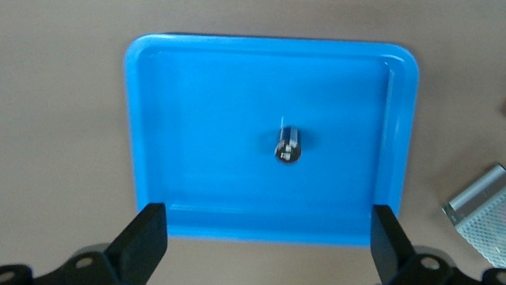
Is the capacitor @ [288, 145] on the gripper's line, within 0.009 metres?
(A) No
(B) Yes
A
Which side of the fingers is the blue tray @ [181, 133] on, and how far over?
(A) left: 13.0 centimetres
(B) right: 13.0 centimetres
A
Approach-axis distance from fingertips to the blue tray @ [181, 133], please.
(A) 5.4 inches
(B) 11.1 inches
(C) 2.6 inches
B
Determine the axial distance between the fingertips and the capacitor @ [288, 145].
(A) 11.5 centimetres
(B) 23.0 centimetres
B
